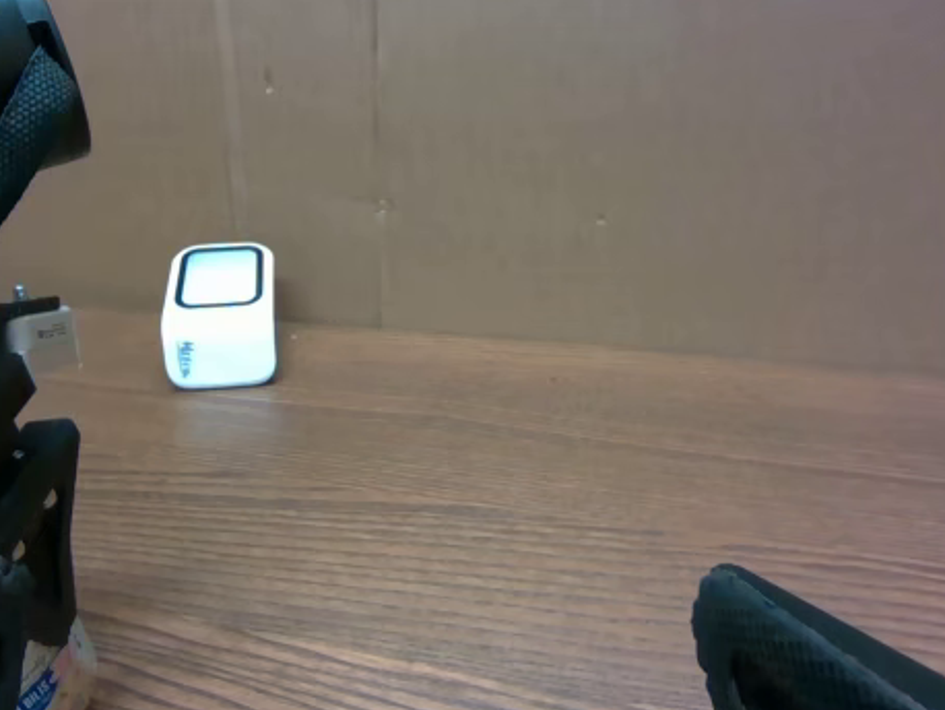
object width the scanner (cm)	9
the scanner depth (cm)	53
